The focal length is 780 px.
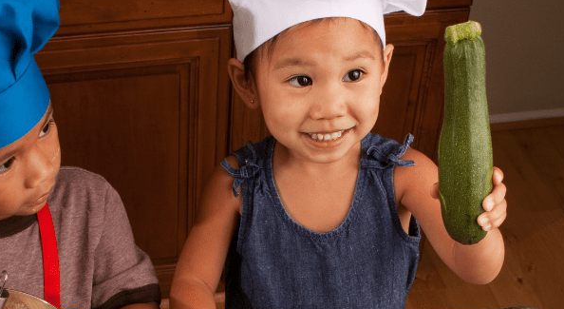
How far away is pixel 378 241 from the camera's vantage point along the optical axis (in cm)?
114

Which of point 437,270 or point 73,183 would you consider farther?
point 437,270

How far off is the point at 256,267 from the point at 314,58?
0.36m

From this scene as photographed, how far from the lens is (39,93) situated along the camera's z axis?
2.77 ft

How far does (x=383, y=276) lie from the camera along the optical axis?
1.17 meters

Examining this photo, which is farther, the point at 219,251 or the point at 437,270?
the point at 437,270

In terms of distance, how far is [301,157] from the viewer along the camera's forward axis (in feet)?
3.62

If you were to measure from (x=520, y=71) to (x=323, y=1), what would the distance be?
1987 millimetres

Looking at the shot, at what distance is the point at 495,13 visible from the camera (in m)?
2.58

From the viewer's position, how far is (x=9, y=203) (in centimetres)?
88

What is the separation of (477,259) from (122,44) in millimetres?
949

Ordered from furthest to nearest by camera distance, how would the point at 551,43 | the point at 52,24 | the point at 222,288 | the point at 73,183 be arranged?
the point at 551,43 > the point at 222,288 > the point at 73,183 > the point at 52,24

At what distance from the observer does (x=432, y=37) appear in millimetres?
1805

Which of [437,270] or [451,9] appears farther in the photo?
[437,270]

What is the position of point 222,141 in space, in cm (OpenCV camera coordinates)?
(-14, -3, 186)

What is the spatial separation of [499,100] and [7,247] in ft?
7.00

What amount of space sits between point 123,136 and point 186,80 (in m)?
0.20

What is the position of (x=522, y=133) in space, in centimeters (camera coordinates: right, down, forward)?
(83, -7, 281)

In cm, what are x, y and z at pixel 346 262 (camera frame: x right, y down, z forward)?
(9, 16, 114)

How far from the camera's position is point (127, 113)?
176 centimetres

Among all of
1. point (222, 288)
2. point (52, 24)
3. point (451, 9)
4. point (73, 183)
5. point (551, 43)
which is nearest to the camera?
point (52, 24)

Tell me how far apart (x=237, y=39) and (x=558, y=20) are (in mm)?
1942

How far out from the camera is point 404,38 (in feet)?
5.84
